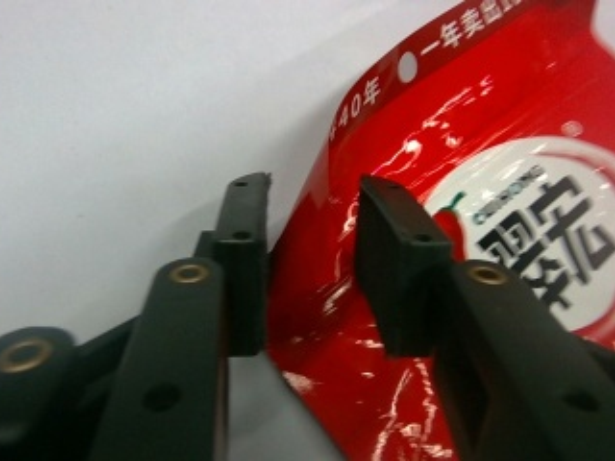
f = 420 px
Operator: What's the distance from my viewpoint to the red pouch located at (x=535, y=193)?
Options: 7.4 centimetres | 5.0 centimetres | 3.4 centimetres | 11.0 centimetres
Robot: 11.0 centimetres
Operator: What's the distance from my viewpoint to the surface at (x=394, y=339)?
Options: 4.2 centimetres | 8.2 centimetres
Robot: 8.2 centimetres
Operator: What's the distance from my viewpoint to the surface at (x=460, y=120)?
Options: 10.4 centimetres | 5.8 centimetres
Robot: 10.4 centimetres
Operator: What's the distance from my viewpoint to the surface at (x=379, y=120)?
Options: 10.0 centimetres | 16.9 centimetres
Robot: 10.0 centimetres
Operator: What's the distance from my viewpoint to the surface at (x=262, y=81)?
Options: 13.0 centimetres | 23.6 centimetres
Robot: 13.0 centimetres
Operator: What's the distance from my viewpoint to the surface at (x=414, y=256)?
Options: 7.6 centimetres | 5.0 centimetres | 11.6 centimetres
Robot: 7.6 centimetres
